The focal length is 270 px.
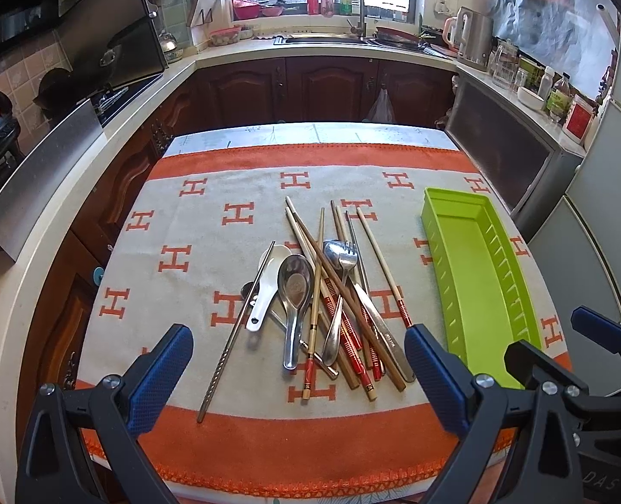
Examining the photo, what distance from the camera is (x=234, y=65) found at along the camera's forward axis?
0.78 m

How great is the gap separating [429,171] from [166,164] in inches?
20.15

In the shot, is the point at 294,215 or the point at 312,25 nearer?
the point at 294,215

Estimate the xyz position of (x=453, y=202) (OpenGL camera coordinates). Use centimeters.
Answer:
(21.6, 7.3, -35.2)

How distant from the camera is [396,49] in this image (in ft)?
2.70

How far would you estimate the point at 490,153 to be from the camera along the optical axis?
2.455ft

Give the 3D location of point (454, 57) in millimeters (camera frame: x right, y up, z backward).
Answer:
(725, 952, -896)

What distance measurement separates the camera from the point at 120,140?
399 millimetres

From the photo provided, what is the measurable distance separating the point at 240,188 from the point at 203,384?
29.3 cm

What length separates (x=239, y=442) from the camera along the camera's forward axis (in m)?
0.20

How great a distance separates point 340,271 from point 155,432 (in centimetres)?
27.7

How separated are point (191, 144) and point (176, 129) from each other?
0.30m

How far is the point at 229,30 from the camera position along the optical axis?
87.8cm

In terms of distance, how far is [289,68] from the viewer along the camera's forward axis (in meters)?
0.82

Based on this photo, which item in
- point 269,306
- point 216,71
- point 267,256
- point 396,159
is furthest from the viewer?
point 216,71

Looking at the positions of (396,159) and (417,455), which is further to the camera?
(396,159)

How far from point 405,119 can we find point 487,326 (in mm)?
1040

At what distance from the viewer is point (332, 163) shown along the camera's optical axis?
44.1 cm

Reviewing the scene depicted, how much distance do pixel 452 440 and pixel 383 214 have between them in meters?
0.31

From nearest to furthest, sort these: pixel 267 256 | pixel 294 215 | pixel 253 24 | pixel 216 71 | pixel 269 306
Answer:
pixel 269 306, pixel 267 256, pixel 294 215, pixel 216 71, pixel 253 24

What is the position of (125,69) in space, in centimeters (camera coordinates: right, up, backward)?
(-66.2, 65.8, -60.1)

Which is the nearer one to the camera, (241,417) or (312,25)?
(241,417)

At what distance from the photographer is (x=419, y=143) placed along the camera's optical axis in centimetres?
51.0
